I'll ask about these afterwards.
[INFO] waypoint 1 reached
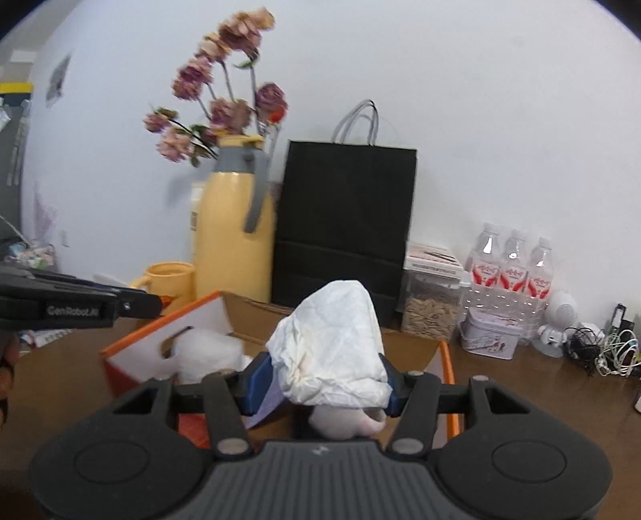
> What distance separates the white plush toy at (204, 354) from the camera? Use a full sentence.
From the viewpoint of this photo, the white plush toy at (204, 354) is 26.1 cm away.
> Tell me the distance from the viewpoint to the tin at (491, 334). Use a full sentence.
The distance from the camera to the tin at (491, 334) is 45.8 cm.
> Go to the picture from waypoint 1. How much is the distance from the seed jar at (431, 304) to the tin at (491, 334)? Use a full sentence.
Between the seed jar at (431, 304) and the tin at (491, 334), the distance is 12.5 cm.
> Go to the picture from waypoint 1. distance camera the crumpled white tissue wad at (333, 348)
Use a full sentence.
Seen from the camera, the crumpled white tissue wad at (333, 348) lies at a depth of 12.4 cm.
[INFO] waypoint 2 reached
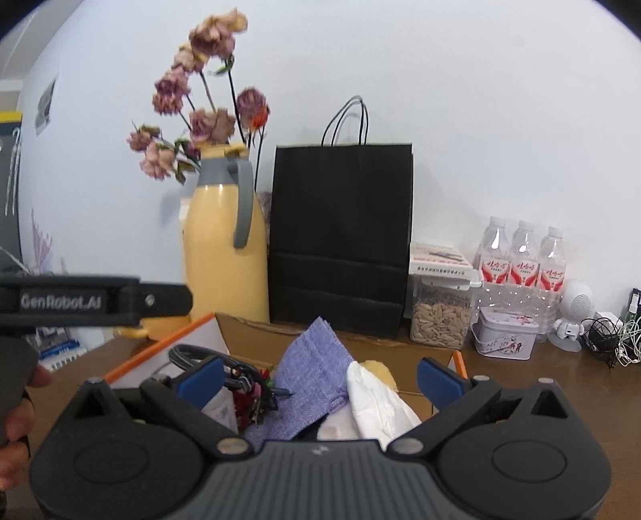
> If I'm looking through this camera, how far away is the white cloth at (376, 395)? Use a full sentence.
The distance from the camera to the white cloth at (376, 395) comes out to 20.0 cm.
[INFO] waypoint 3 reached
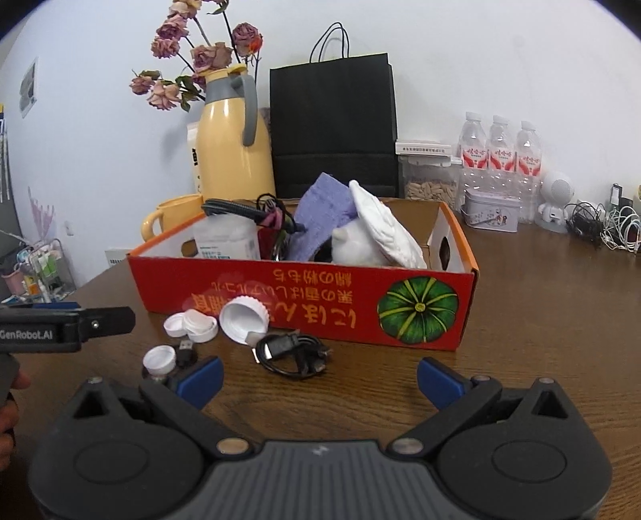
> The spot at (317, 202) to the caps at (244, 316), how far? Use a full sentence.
The direct distance between the spot at (317, 202) and the caps at (244, 316) works out to 16.3 cm.
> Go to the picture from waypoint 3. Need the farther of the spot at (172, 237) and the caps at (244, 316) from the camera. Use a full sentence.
When the spot at (172, 237) and the caps at (244, 316) are compared by camera distance, the farther is the spot at (172, 237).
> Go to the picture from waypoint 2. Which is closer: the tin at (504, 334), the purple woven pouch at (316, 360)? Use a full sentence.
Measured from the camera, the closer of the tin at (504, 334) and the purple woven pouch at (316, 360) is the purple woven pouch.
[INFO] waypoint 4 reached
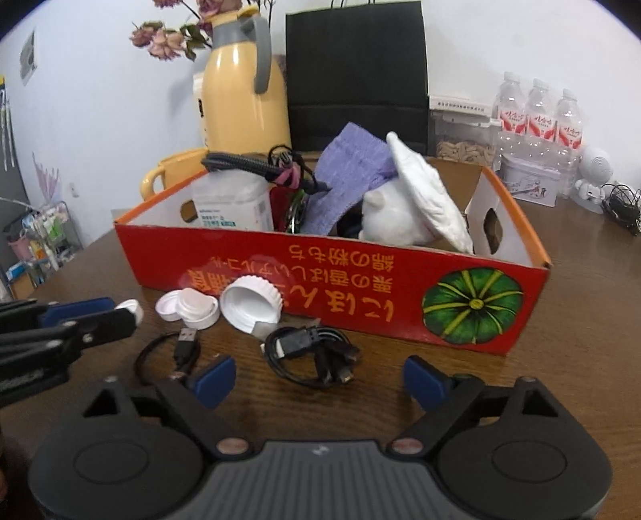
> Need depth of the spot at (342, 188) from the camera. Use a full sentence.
The depth of the spot at (342, 188) is 24.8 cm.
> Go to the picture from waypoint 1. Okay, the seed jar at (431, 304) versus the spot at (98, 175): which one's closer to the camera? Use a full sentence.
In the depth comparison of the seed jar at (431, 304) and the spot at (98, 175), the closer one is the seed jar at (431, 304).
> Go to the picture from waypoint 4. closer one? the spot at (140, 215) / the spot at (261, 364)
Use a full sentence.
Comparing the spot at (140, 215) with the spot at (261, 364), the nearer to the camera is the spot at (261, 364).
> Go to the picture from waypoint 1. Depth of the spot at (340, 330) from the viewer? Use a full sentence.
The spot at (340, 330) appears at a camera distance of 13.0 cm.
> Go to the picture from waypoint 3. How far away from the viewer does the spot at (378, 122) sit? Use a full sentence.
The camera is separated from the spot at (378, 122) by 47.7 cm.
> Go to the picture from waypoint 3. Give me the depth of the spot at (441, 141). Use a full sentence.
The photo places the spot at (441, 141) at a depth of 55.4 cm.
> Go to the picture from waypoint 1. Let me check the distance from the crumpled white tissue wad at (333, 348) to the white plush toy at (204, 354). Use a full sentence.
The white plush toy at (204, 354) lies at a distance from the crumpled white tissue wad at (333, 348) of about 18.2 cm.
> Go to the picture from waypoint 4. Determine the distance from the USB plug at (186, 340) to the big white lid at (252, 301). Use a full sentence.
In the real scene, the USB plug at (186, 340) and the big white lid at (252, 301) are separated by 5.6 cm, point to point.
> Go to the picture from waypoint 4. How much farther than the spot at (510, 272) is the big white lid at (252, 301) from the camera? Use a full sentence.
The big white lid at (252, 301) is more remote from the camera than the spot at (510, 272) by 6.0 cm.
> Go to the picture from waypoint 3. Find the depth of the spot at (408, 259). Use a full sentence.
The photo places the spot at (408, 259) at a depth of 24.1 cm.
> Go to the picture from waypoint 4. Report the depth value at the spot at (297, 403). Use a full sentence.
In camera coordinates, the spot at (297, 403) has a depth of 15.7 cm.
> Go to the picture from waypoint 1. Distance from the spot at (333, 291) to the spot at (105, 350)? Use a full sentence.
From the spot at (105, 350) to the spot at (333, 291) it is 24.9 cm.
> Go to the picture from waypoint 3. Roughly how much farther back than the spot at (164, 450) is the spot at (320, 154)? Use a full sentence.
The depth offset of the spot at (320, 154) relative to the spot at (164, 450) is 50.0 cm.
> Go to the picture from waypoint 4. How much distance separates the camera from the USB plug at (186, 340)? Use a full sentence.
Seen from the camera, the USB plug at (186, 340) lies at a depth of 19.0 cm.
